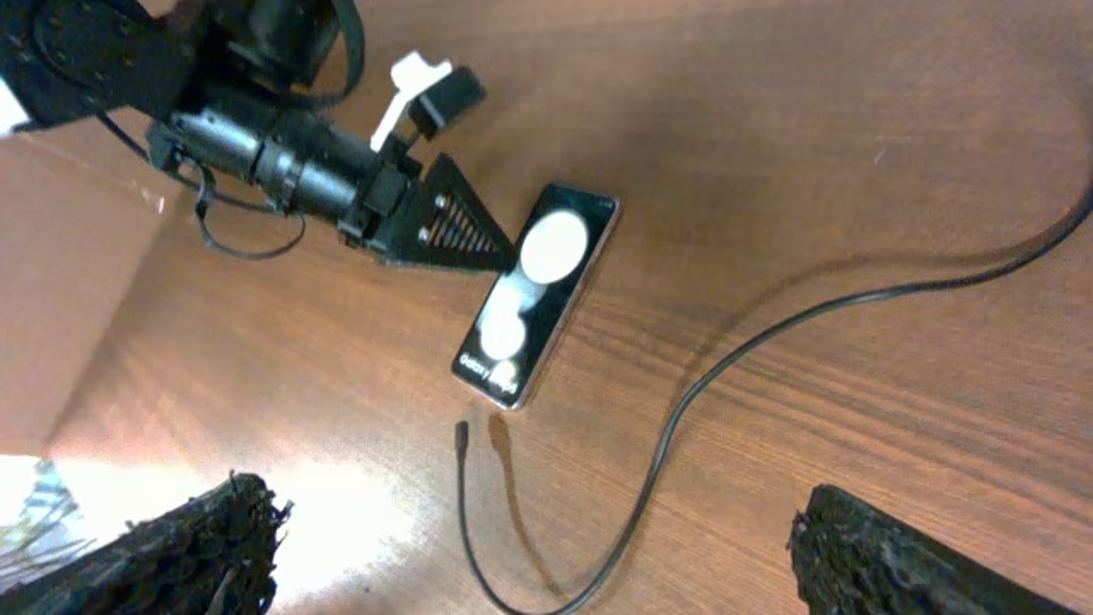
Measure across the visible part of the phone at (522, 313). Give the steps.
Real size ≈ 16.2 cm
Edges: (483, 394), (583, 191)
Apparent size = √((583 - 483)² + (394 - 191)²) = 226 px
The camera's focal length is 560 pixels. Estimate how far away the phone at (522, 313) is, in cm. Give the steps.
Distance = focal length × real size / apparent size = 560 × 16.2 / 226 = 40.1 cm
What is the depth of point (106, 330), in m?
0.79
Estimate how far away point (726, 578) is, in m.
0.28
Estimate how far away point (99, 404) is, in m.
0.72
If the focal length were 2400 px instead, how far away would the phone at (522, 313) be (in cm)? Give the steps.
Distance = focal length × real size / apparent size = 2400 × 16.2 / 226 = 172.0 cm
